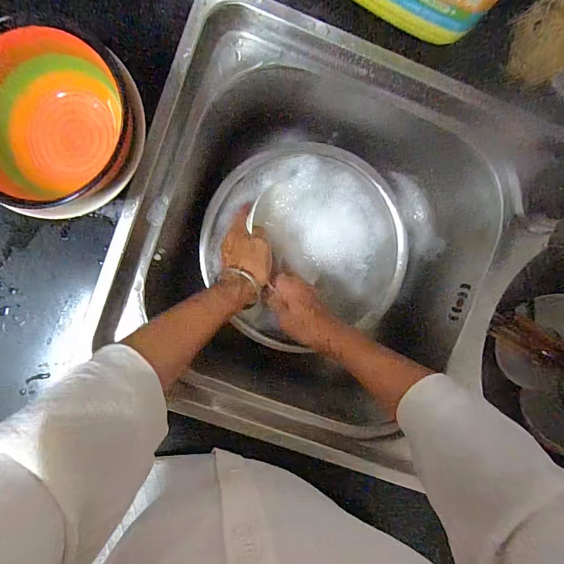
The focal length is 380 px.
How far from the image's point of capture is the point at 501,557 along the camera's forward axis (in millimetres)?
239

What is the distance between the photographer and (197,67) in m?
0.357

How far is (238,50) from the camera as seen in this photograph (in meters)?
0.367

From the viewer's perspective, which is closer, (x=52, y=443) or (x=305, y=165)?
(x=52, y=443)

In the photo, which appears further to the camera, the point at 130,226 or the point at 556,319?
the point at 556,319

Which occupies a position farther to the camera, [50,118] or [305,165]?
[305,165]

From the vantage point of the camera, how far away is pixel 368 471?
1.238 ft

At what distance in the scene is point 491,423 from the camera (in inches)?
11.61

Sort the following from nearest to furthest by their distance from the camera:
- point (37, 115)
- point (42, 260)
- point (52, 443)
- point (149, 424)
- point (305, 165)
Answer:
point (52, 443)
point (149, 424)
point (37, 115)
point (42, 260)
point (305, 165)

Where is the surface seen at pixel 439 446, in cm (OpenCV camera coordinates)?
(13.1, 13.6, 31.1)

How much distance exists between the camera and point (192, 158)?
389 mm

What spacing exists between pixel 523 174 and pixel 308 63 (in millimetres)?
251

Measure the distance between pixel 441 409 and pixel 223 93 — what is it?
36.2 centimetres

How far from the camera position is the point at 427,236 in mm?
526

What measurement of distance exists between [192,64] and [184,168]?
9.5 centimetres

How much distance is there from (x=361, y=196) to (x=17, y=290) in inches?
16.16

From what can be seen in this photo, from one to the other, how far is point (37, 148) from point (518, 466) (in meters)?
0.450

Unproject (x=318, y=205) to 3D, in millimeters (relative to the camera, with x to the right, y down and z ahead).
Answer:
(48, -101, 495)

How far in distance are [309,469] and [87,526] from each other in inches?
8.46

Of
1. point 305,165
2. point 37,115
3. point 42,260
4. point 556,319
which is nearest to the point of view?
point 37,115

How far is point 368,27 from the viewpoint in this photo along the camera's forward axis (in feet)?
1.247

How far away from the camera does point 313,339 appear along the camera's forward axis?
42.2 centimetres

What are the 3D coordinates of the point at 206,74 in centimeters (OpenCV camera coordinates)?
(-7.4, -20.2, 36.5)
